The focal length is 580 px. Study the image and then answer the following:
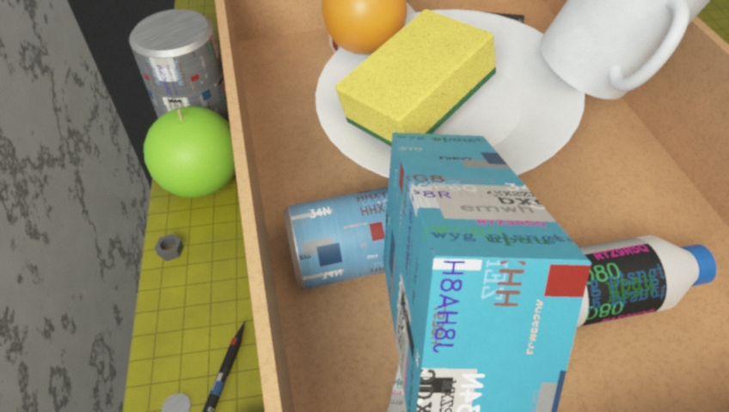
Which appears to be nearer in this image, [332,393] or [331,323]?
[332,393]

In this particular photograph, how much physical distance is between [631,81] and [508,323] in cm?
26.7

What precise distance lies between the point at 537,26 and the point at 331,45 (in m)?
0.25

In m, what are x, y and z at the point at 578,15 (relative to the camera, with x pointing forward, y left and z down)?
(0.451, -0.166, -0.147)

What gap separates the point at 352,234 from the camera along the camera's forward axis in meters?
0.42

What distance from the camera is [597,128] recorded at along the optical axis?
1.905 feet

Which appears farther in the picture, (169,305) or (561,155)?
(561,155)

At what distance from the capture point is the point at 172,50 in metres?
0.50

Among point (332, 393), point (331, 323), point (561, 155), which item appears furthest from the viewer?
point (561, 155)

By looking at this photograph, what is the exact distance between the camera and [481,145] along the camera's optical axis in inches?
14.85

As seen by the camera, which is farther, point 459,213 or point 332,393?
point 332,393

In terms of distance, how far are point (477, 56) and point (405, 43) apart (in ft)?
0.20

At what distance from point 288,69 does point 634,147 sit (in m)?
0.37

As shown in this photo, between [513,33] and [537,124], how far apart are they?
0.11 metres

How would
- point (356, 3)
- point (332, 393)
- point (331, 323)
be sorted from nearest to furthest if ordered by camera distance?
1. point (332, 393)
2. point (331, 323)
3. point (356, 3)

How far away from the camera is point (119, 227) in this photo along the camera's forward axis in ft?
4.37

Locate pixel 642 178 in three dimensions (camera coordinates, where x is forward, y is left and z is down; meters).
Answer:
(0.536, -0.256, -0.026)

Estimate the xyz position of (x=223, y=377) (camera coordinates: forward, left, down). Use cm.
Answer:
(41.4, 10.0, 12.2)

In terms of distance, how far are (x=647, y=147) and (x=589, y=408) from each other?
282 millimetres

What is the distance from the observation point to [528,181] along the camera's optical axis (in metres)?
0.54

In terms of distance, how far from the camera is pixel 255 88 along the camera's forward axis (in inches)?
24.95

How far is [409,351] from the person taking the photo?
28.4 cm

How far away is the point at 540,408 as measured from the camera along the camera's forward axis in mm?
260
